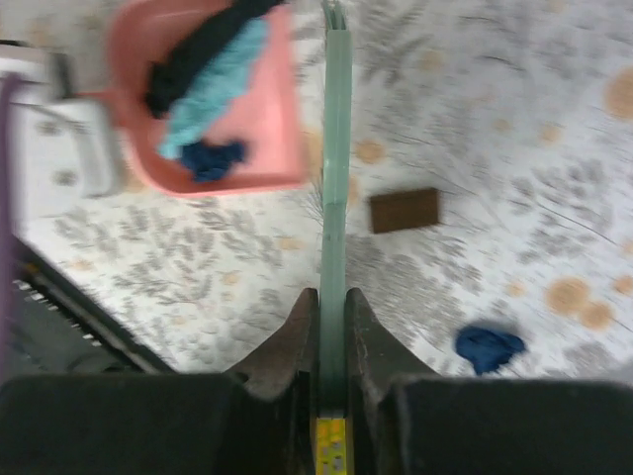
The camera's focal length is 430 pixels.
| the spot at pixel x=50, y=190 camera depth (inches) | 7.1 |
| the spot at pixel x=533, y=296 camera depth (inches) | 15.4 |
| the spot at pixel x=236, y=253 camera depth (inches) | 15.1 |
